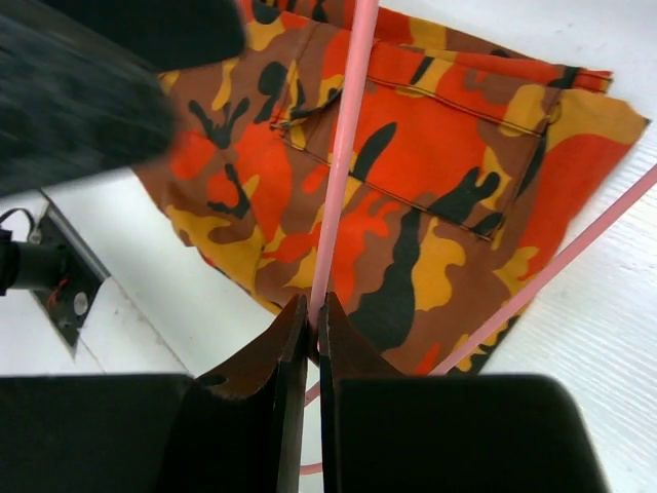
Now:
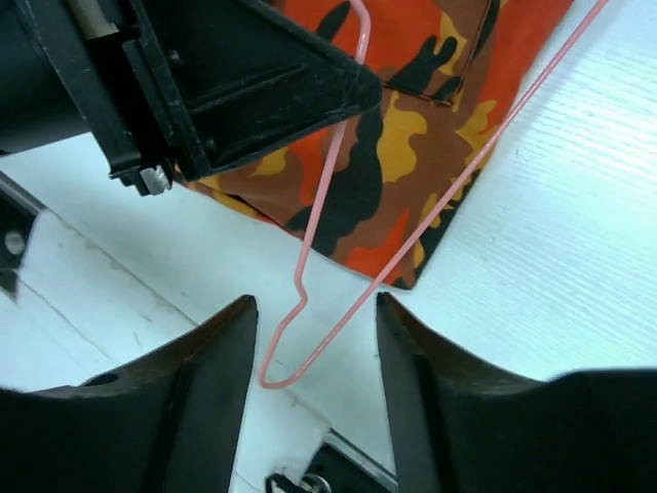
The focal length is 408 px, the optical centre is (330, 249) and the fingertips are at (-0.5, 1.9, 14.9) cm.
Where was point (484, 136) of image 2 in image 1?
[523, 283]
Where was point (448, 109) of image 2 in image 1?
[487, 245]
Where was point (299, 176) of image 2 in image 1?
[330, 290]
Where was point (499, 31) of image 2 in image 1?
[544, 175]
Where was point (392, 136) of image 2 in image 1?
[429, 262]
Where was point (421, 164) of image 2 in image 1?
[456, 298]
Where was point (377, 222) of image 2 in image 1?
[405, 352]
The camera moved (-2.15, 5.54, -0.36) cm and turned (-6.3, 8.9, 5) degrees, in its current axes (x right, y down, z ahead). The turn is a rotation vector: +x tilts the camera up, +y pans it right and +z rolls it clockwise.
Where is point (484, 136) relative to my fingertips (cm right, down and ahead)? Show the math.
Same point in image 1: (523, 283)
Lens distortion: small
Corrected for the turn = (523, 283) rotated by (6.3, -8.9, -5) degrees = (450, 224)
Shift in y = 224 - 136 = 88 px
Pixels from centre = 224 - 249 = -25 px
Depth = (focal length * move down - pixels from centre * move ahead) / shift = (408 * 5.54 - (-25) * (-0.36)) / 88 = (2260.32 - 9) / 88 = 2251.32 / 88 = 25.6 cm
Right of the camera ~ 9.8 cm
Down from the camera ~ -7.2 cm
From the fingertips = (right, down, depth) - fingertips = (9.8, -7.2, 25.6) - (-0.5, 1.9, 14.9) = (10.3, -9.1, 10.7) cm
Would closing now pinch that exact spot? no
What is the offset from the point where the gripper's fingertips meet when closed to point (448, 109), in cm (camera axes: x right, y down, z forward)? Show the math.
Same point in image 1: (487, 245)
Lens distortion: small
Corrected for the turn = (487, 245) rotated by (6.3, -8.9, -5) degrees = (416, 191)
Shift in y = 191 - 109 = 82 px
Pixels from centre = 191 - 249 = -58 px
Depth = (focal length * move down - pixels from centre * move ahead) / shift = (408 * 5.54 - (-58) * (-0.36)) / 82 = (2260.32 - 20.88) / 82 = 2239.44 / 82 = 27.3 cm
Right of the camera = (x - centre x) * depth / focal length = (448 - 330) * 27.3 / 408 = 7.9 cm
Down from the camera = (y - centre y) * depth / focal length = (109 - 249) * 27.3 / 408 = -9.4 cm
From the fingertips = (right, down, depth) - fingertips = (7.9, -9.4, 27.3) - (-0.5, 1.9, 14.9) = (8.4, -11.3, 12.4) cm
Would closing now pinch that exact spot? no
